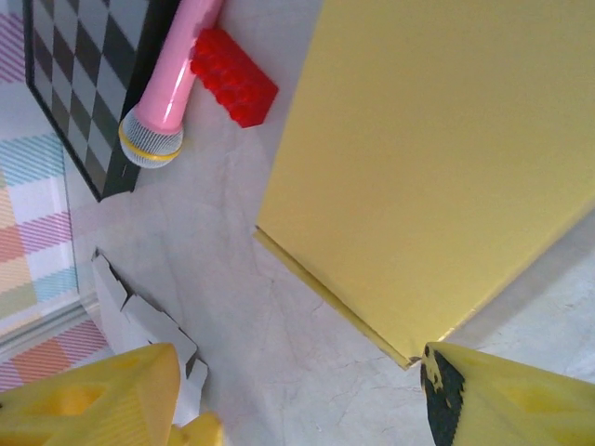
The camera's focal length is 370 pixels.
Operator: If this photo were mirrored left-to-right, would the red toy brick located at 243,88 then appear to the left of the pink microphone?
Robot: Yes
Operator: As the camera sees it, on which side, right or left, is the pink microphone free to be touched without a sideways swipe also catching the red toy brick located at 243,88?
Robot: Left
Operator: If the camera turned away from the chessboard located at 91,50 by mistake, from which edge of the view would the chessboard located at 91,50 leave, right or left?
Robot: Left
